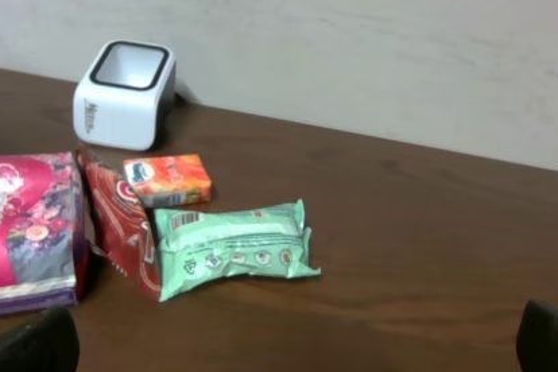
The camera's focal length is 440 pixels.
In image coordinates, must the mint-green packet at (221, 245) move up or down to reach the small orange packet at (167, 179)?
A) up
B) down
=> A) up
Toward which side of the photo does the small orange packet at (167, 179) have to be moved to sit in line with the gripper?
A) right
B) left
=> A) right
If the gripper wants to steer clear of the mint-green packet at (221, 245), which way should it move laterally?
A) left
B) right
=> B) right
